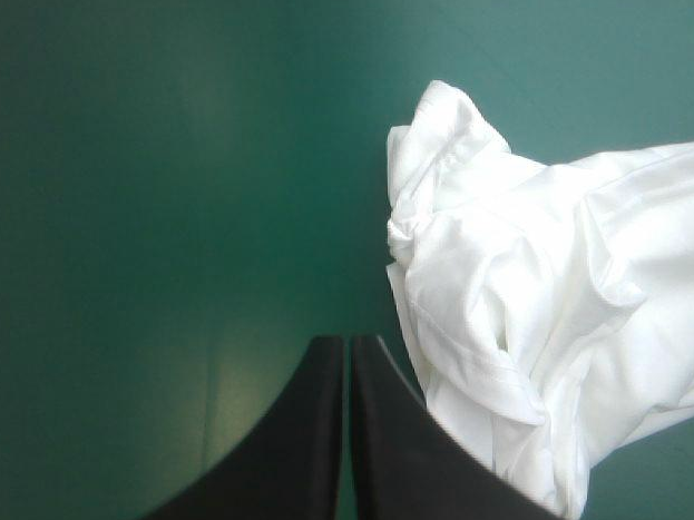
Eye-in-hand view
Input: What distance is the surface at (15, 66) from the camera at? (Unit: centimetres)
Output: 43 centimetres
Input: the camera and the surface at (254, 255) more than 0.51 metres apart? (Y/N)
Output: N
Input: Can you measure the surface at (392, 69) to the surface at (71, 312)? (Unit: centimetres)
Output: 28 centimetres
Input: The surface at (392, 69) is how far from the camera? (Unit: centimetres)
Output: 37 centimetres
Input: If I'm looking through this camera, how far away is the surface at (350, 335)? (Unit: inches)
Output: 14 inches
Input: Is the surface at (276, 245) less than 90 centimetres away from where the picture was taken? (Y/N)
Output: Y
